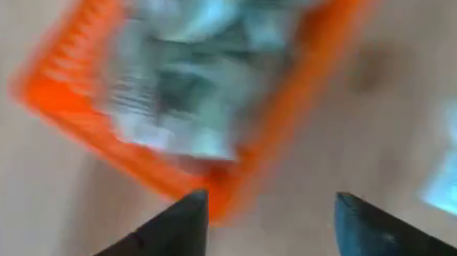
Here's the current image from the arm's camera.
hmm, the orange tray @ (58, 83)... left of my hand or right?
left
How far past the fingertips, in the pointing direction, is the orange tray? (Unit: centimeters)
5.9 cm
Homework: in the wrist camera image, how far above or below the gripper axis is the orange tray? (Unit: centimeters)
up by 3.1 cm
